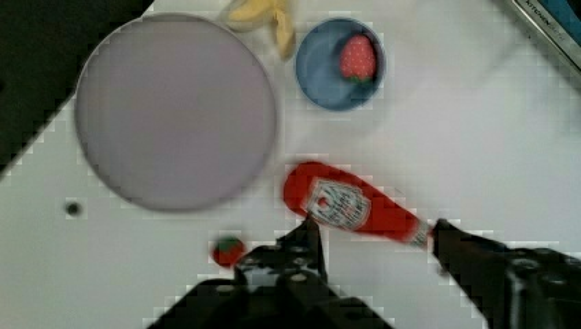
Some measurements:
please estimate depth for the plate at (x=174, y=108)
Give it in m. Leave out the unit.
0.536
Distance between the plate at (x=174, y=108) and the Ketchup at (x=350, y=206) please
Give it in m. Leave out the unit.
0.251
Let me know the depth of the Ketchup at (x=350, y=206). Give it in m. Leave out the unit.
0.506
